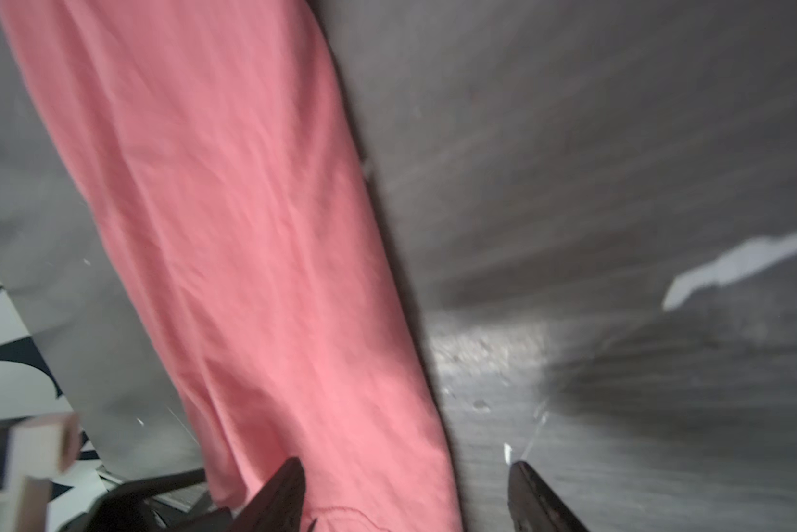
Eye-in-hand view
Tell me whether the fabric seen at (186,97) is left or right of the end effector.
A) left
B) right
A
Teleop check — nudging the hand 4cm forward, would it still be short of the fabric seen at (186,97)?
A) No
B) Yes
B
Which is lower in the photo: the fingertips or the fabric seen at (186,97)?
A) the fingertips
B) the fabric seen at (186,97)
A
